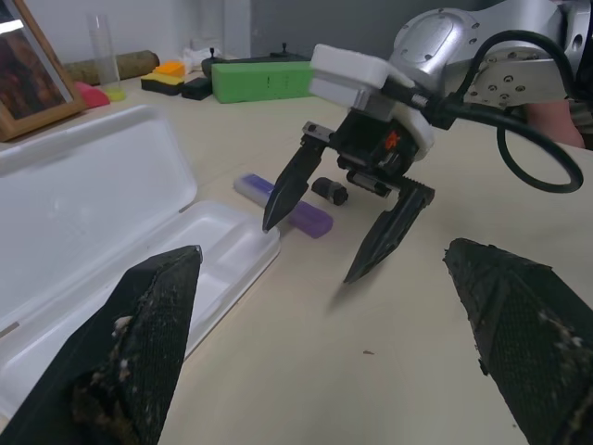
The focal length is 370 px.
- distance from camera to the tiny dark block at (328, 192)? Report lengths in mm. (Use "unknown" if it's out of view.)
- around 366 millimeters
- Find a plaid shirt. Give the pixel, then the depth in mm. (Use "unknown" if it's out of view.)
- unknown
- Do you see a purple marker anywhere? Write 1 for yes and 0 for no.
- 1
